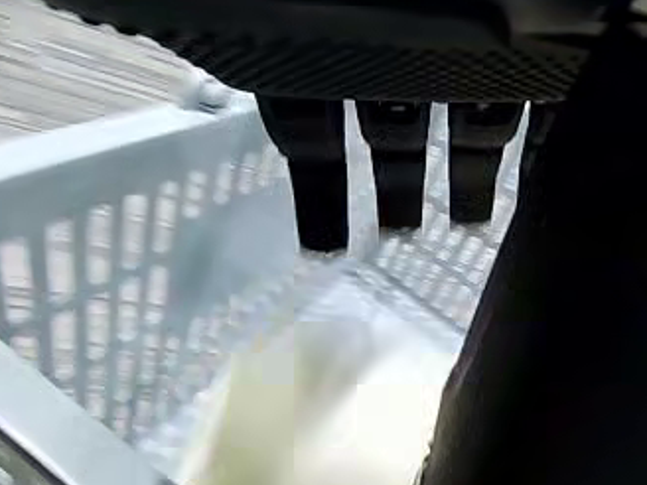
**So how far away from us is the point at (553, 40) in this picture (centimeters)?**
5.7 cm

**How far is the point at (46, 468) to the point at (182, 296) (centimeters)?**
16.5 cm

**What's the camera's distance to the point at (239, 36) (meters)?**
0.067 m

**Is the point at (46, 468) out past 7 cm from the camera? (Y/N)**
Y

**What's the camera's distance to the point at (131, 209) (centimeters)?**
25.8 cm

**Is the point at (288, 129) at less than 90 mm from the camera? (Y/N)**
N

